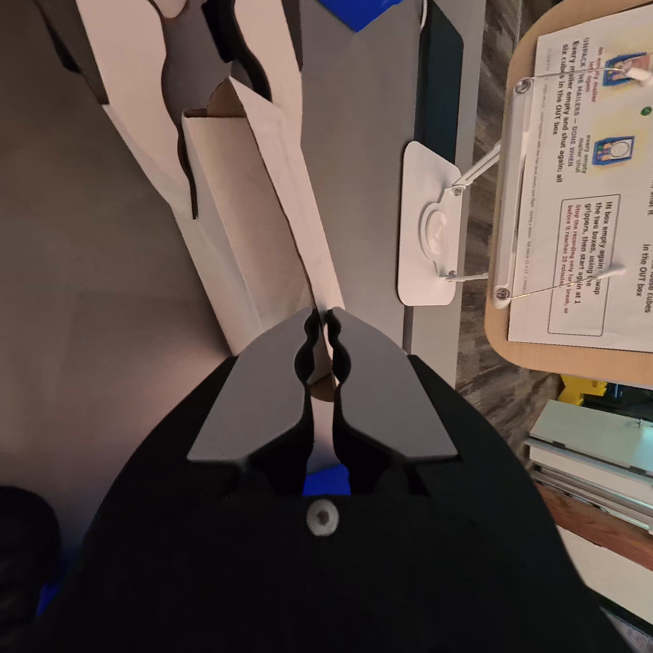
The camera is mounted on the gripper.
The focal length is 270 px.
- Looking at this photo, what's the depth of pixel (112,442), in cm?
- Depth: 20.0 cm.
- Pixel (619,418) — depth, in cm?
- It's roughly 341.5 cm from the lens.
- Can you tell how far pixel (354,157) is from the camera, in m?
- The camera is 0.318 m from pixel (354,157).
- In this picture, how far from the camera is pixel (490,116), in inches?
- The depth is 81.4 in.
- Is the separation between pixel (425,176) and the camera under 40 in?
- Yes
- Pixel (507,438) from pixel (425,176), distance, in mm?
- About 3487 mm, straight-line.
